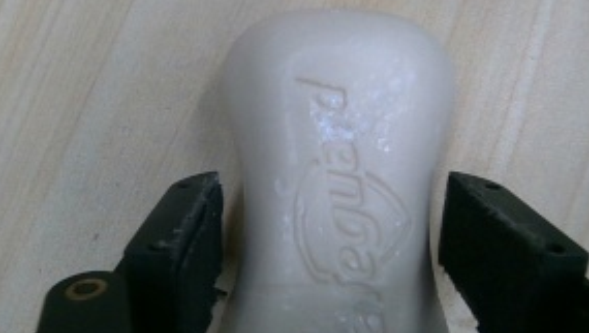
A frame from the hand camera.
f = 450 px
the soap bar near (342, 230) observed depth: 9 centimeters
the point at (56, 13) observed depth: 12 centimeters
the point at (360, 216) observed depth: 9 centimeters
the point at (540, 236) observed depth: 7 centimeters
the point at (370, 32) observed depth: 9 centimeters
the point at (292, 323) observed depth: 8 centimeters
